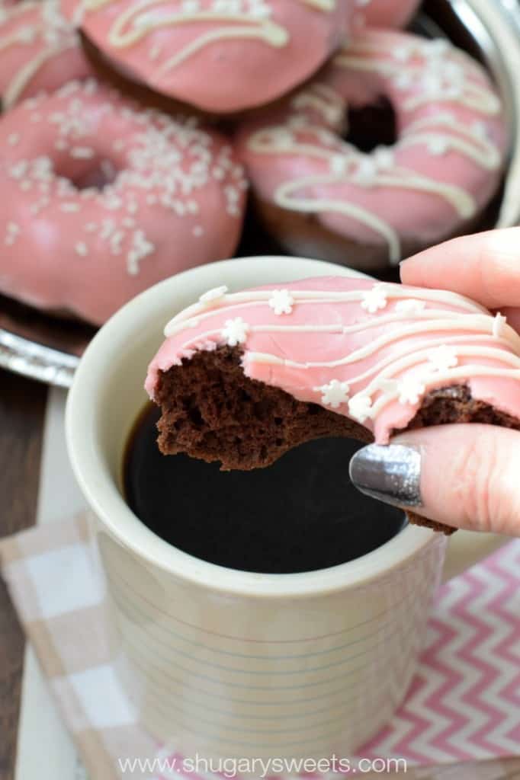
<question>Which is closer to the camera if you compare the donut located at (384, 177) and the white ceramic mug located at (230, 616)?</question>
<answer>The white ceramic mug is closer to the camera.</answer>
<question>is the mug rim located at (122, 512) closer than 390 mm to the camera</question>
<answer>Yes</answer>
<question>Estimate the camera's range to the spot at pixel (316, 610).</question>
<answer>It's 299 mm away.</answer>
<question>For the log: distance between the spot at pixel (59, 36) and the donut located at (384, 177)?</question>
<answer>roughly 119 mm</answer>
